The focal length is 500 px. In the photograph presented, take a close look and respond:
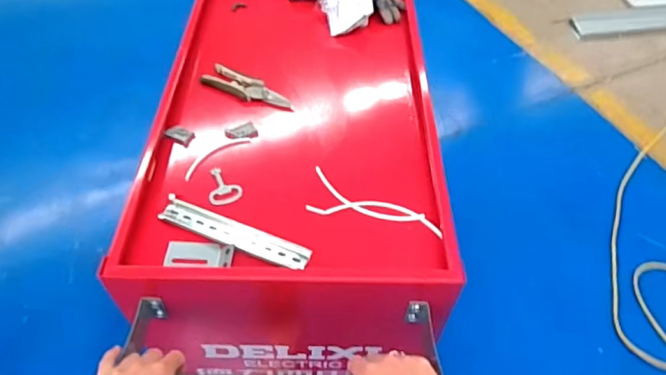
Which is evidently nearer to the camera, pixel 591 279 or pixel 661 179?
pixel 591 279

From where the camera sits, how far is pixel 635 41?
7.589 feet

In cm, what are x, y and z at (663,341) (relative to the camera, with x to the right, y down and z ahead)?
(96.6, 44.9, 144.7)

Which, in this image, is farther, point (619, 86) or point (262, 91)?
point (619, 86)

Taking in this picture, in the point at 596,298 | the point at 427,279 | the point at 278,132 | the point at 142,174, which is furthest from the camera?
the point at 596,298

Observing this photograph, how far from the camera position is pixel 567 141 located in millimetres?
2004

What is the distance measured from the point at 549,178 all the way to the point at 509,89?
472mm

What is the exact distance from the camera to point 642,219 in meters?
1.705

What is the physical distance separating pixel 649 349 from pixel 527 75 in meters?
1.208

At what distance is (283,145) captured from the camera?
74.3 centimetres

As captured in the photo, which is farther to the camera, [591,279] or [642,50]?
[642,50]

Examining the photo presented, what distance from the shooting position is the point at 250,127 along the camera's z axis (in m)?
0.763

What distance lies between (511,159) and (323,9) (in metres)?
1.347

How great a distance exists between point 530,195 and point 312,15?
128.6 centimetres

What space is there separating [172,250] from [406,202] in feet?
1.019

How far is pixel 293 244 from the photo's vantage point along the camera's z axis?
63.3 centimetres

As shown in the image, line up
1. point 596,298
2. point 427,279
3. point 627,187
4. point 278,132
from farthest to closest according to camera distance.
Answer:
point 627,187, point 596,298, point 278,132, point 427,279

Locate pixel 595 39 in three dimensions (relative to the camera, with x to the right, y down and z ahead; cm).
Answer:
(124.1, -69.7, 234.4)

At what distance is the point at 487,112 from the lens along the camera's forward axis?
7.083 ft

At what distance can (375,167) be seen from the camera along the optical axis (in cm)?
71.2

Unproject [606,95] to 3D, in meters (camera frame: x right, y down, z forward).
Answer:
(1.143, -0.384, 2.072)

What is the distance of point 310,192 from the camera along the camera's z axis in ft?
2.240

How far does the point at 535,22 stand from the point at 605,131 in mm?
787
